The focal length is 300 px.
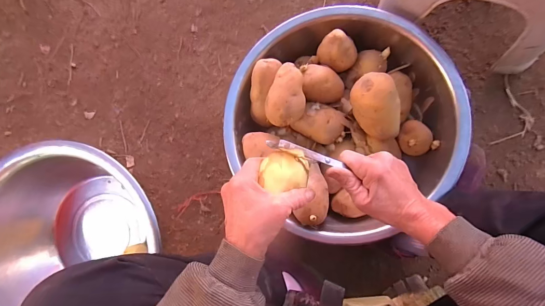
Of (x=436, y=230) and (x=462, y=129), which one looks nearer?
(x=436, y=230)

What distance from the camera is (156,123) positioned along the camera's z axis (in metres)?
0.693

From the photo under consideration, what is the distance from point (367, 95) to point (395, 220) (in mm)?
221

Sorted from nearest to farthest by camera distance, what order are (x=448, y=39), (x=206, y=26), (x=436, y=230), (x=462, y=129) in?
(x=436, y=230) → (x=462, y=129) → (x=448, y=39) → (x=206, y=26)

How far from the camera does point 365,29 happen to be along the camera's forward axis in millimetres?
564

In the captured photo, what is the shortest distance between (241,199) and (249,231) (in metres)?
0.036

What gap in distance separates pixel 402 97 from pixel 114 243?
711 mm

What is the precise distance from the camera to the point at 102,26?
727 mm

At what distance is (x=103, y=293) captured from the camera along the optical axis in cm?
32.3

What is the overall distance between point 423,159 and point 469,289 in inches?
11.40

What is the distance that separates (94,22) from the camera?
0.731m

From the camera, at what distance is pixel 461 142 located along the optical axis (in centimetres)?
46.8

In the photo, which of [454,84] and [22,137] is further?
[22,137]

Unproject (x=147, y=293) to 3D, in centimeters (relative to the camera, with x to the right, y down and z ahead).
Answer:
(-14.1, 15.8, 33.6)

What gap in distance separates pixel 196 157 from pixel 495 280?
55.8cm

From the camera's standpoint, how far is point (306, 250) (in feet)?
1.990

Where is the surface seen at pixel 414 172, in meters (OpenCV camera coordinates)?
(0.260, 0.036, 0.548)

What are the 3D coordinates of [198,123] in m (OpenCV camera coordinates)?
(-0.167, -0.066, 0.669)

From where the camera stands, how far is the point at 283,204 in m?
0.317

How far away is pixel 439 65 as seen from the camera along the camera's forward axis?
1.568ft

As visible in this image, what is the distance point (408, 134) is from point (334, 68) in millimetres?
174

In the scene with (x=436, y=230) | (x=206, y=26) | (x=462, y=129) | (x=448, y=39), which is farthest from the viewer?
(x=206, y=26)

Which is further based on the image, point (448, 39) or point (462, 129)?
point (448, 39)
